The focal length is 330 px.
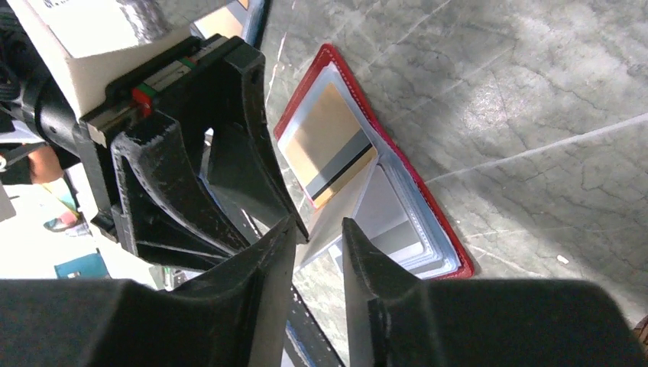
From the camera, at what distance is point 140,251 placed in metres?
0.17

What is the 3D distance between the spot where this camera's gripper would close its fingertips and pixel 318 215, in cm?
10.0

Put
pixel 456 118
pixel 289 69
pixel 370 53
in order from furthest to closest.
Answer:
1. pixel 289 69
2. pixel 370 53
3. pixel 456 118

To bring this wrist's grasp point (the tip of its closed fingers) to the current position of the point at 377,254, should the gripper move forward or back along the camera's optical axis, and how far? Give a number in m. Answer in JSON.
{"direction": "back", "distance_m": 0.052}

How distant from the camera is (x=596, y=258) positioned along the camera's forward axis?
132mm

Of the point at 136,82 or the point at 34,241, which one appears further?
the point at 34,241

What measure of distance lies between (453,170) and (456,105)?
0.108 feet

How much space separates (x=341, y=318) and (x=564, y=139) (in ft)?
0.78

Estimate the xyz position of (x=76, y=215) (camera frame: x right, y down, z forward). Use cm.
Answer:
(-194.5, 25.5, 252.0)

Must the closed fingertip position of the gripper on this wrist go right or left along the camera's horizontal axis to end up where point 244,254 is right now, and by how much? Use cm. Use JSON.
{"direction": "left", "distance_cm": 1.9}

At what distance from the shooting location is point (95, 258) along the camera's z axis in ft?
7.89

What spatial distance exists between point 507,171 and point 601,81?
0.158 ft

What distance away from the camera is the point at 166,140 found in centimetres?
11.8

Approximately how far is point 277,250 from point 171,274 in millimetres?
912

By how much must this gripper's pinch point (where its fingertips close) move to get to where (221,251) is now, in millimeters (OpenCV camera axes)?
(-51, 18, 22)

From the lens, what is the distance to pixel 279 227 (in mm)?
126

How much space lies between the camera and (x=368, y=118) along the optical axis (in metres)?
0.20

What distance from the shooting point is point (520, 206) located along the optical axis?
0.15m

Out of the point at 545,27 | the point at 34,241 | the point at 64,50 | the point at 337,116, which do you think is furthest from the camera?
the point at 34,241

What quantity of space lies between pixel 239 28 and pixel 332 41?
0.303 ft

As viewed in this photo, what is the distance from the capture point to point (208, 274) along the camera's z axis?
82mm

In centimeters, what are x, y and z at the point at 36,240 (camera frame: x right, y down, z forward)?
(-212.2, 42.2, 236.8)

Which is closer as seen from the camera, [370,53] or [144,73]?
[144,73]

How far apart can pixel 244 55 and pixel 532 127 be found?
5.05 inches

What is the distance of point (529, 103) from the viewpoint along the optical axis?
0.13 meters

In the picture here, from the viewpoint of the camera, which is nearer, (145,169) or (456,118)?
(145,169)

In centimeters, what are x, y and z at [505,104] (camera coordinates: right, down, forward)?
(7.5, -3.3, 14.0)
